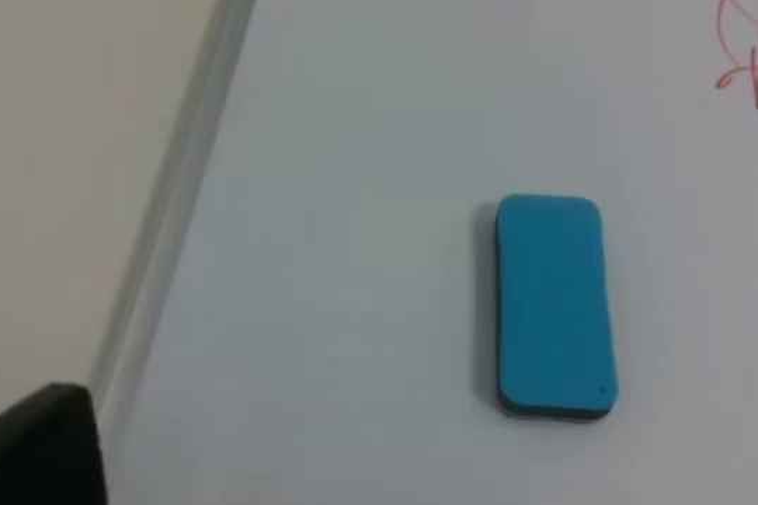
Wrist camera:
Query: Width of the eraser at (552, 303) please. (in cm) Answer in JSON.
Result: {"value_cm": 4.8}
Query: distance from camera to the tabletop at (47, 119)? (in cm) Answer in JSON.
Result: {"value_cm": 42.2}
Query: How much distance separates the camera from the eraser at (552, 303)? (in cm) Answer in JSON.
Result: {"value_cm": 36.8}
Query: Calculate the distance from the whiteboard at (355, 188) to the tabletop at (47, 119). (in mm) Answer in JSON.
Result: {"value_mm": 156}
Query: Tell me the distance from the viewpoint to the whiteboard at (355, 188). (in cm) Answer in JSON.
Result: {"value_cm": 41.3}
